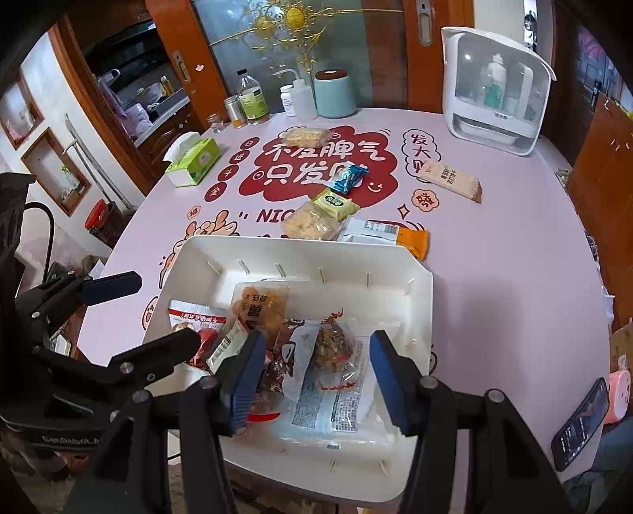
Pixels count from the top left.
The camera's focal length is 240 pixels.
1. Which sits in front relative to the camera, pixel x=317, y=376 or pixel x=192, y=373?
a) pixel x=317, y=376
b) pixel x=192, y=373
a)
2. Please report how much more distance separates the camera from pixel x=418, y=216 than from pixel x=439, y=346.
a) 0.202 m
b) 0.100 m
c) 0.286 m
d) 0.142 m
b)
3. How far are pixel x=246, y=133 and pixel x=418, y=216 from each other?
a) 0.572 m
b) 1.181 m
a)
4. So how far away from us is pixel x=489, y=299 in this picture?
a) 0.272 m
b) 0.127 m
a)
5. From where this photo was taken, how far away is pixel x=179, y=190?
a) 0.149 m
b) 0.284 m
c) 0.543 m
c)
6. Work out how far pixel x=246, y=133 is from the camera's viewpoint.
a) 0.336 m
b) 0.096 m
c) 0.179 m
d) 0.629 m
d)
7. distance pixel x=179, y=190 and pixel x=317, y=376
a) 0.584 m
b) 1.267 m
a)
